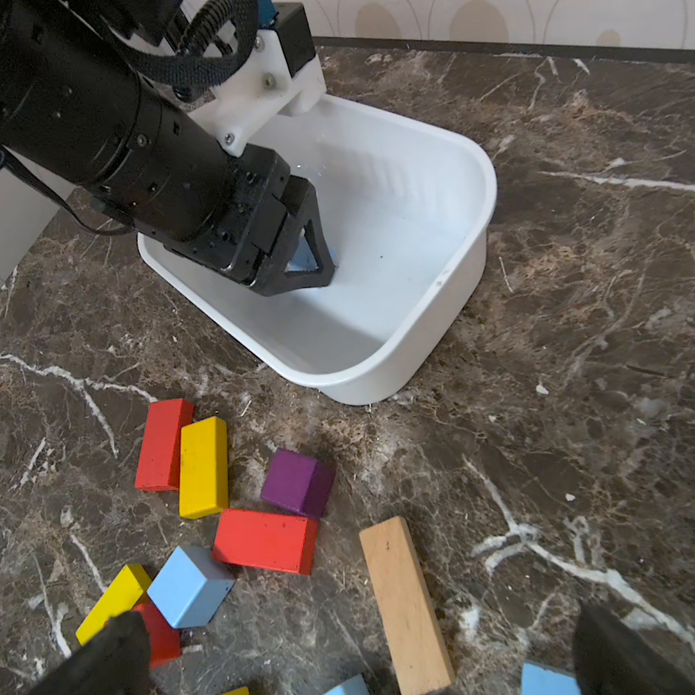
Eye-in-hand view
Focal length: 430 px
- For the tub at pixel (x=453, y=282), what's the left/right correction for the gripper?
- Right 0.049 m
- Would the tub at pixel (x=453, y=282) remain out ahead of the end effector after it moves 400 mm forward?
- No
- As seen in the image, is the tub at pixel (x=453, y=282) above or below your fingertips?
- Above
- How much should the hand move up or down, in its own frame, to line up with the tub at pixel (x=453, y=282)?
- Up 0.029 m
